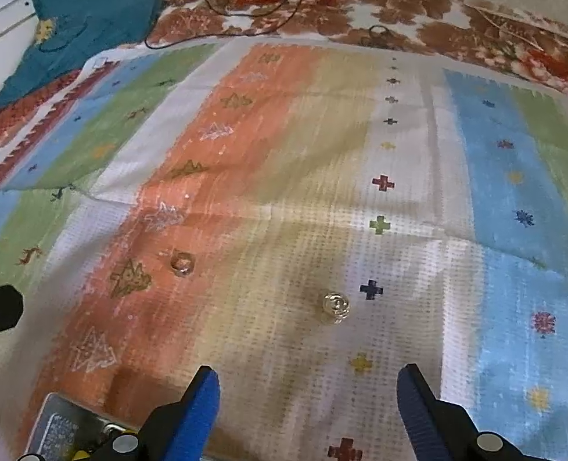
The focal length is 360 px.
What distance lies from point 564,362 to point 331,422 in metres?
0.181

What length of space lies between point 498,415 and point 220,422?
0.179 meters

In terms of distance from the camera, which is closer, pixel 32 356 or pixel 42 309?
pixel 32 356

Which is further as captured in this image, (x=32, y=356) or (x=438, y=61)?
(x=438, y=61)

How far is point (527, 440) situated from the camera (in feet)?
0.522

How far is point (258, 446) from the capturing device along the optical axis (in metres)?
0.183

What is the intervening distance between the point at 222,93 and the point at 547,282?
43.2 cm

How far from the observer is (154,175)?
354mm

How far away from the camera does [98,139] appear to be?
41.9 centimetres

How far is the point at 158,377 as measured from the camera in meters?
0.216

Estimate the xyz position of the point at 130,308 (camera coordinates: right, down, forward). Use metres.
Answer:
(-0.119, 0.056, 0.253)

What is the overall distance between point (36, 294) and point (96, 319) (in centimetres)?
8.2

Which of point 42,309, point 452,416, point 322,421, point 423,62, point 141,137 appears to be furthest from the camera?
point 423,62

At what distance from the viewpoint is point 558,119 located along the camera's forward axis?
0.417 m

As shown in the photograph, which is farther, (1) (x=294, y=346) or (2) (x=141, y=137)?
(2) (x=141, y=137)

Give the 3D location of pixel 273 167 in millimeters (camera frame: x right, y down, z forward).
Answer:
(-10, -61, 341)

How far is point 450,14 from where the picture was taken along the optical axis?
609 mm

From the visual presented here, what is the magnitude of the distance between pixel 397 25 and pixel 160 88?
0.460 m

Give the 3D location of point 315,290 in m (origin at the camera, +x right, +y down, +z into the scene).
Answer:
(0.022, 0.042, 0.252)

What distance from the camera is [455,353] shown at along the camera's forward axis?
20.5cm

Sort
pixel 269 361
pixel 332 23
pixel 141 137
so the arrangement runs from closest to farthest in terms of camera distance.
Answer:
1. pixel 269 361
2. pixel 141 137
3. pixel 332 23

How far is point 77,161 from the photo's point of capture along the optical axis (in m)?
0.391

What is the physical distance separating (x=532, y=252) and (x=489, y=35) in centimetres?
57.0
